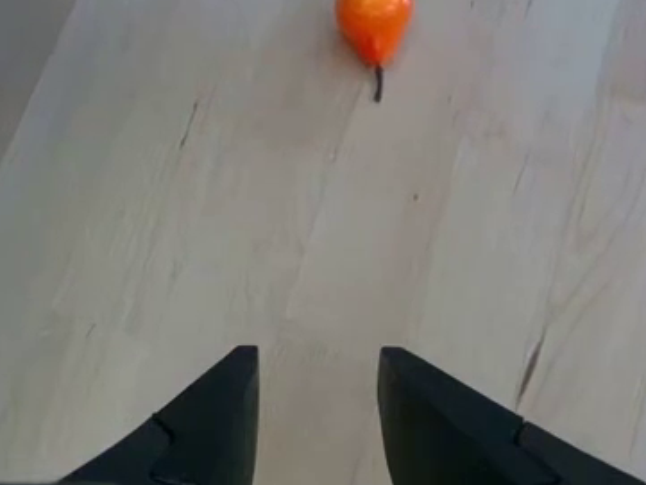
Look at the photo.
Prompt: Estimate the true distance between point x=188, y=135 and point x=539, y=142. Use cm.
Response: About 14.9 centimeters

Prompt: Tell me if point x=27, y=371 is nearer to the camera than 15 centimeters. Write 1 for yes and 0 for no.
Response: 0

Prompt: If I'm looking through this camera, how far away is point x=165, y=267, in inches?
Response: About 9.3 inches

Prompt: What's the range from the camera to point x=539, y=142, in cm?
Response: About 25.5 centimeters

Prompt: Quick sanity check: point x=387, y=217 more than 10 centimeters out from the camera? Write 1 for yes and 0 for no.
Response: 1

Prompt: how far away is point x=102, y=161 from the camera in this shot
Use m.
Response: About 0.246 meters

